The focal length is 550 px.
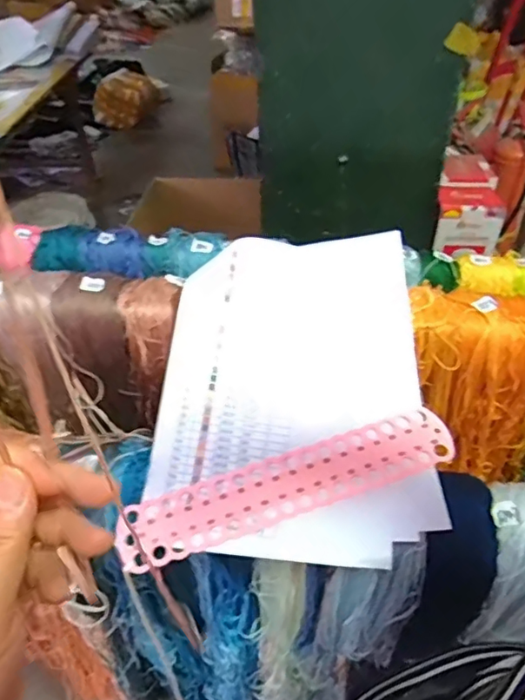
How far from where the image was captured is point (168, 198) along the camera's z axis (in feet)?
6.309

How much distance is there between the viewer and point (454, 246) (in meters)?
1.343

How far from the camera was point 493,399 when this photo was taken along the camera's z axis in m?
0.573

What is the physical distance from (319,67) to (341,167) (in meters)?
0.201

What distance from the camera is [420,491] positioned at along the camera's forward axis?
1.500 feet

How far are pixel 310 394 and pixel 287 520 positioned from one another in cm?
12.2

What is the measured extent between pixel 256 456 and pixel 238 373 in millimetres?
78

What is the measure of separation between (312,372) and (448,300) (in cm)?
16.2

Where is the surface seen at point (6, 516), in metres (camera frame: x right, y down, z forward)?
(-0.099, 0.064, 0.212)

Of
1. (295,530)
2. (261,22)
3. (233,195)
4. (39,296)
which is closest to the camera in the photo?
(295,530)

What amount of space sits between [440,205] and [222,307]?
0.927m

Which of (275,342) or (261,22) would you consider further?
(261,22)

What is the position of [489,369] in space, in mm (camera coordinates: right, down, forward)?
(228, 20, 551)

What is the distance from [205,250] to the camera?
0.768 m

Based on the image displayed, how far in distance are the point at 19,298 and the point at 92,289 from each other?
0.250 feet

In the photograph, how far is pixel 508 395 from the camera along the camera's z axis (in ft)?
1.870

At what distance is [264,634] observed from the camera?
1.894ft

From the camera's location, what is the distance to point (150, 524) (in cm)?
45.8

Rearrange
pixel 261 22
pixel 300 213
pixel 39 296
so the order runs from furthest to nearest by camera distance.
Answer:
pixel 300 213 > pixel 261 22 > pixel 39 296

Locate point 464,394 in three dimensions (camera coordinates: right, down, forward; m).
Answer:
(0.210, 0.047, 0.570)

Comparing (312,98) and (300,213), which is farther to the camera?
(300,213)

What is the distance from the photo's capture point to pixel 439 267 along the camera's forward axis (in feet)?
2.475
